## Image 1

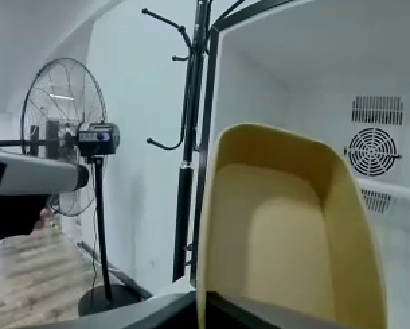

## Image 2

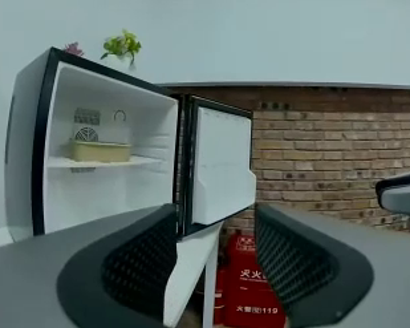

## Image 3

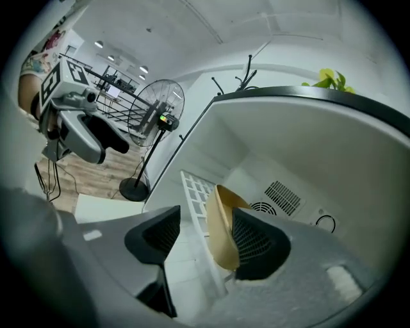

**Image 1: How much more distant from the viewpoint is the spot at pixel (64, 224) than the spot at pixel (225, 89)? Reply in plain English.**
The offset in depth of the spot at pixel (64, 224) relative to the spot at pixel (225, 89) is 164.6 centimetres.

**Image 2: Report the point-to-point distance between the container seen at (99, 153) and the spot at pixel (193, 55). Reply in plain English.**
The direct distance between the container seen at (99, 153) and the spot at pixel (193, 55) works out to 84.4 centimetres.

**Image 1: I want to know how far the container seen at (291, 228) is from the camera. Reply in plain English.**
The z-distance from the camera to the container seen at (291, 228) is 14.7 centimetres.

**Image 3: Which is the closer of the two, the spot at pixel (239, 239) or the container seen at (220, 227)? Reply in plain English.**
Looking at the spot at pixel (239, 239) and the container seen at (220, 227), the camera sits closer to the spot at pixel (239, 239).

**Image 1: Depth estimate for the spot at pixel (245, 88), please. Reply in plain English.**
Along the camera's viewing axis, the spot at pixel (245, 88) is 33.3 centimetres out.

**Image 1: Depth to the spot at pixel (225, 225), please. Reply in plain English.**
Along the camera's viewing axis, the spot at pixel (225, 225) is 14.2 centimetres out.

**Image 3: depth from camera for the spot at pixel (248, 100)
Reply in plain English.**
Seen from the camera, the spot at pixel (248, 100) lies at a depth of 11.4 centimetres.

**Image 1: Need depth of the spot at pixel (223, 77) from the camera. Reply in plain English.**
The spot at pixel (223, 77) is at a depth of 30.3 centimetres.

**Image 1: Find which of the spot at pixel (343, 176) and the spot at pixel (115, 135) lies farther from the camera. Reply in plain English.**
From the camera's viewpoint, the farther of the spot at pixel (343, 176) and the spot at pixel (115, 135) is the spot at pixel (115, 135).

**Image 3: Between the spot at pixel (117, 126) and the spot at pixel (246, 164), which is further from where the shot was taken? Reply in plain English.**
Of the spot at pixel (246, 164) and the spot at pixel (117, 126), the more distant from the viewpoint is the spot at pixel (117, 126).

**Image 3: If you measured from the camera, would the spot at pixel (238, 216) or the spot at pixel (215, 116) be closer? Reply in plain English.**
Looking at the spot at pixel (238, 216) and the spot at pixel (215, 116), what sits nearer the lens is the spot at pixel (238, 216).

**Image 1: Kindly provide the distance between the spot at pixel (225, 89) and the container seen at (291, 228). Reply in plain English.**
The direct distance between the spot at pixel (225, 89) and the container seen at (291, 228) works out to 23.3 centimetres.

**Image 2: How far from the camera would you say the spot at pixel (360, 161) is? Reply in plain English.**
The distance between the camera and the spot at pixel (360, 161) comes out to 99.1 centimetres.

